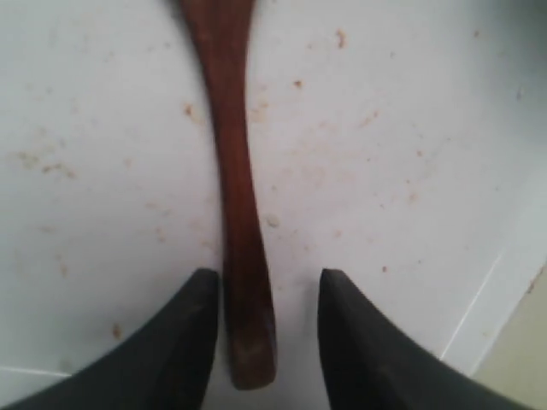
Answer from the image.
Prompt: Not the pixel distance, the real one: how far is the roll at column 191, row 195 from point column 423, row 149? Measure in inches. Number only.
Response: roll not visible

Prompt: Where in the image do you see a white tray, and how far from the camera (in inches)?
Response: column 385, row 128, 5.1 inches

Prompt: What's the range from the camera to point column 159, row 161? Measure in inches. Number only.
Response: 4.2

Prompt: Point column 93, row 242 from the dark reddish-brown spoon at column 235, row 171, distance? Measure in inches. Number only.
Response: 1.6

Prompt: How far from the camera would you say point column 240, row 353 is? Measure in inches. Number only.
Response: 5.0

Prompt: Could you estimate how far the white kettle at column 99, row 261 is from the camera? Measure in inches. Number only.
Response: not in view

